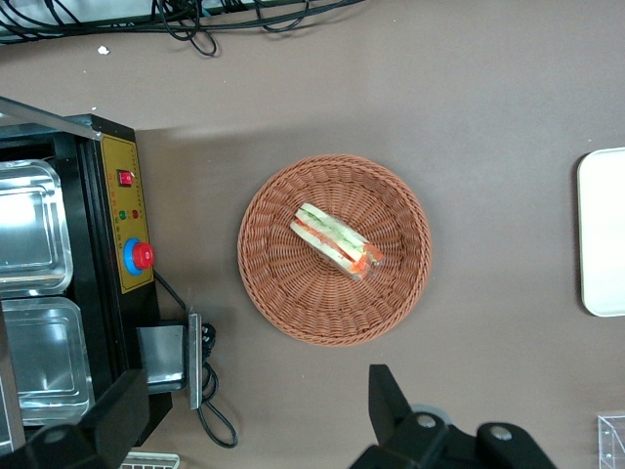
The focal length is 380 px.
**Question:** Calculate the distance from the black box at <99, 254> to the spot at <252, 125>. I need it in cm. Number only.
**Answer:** 30.0

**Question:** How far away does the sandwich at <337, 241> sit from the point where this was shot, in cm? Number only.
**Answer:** 51.8

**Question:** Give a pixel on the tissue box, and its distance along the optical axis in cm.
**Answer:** Not found.

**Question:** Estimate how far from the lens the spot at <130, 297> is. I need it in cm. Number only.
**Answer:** 56.4

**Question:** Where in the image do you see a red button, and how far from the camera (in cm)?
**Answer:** <144, 256>, 57.1 cm

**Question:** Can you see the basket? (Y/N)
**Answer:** Y.

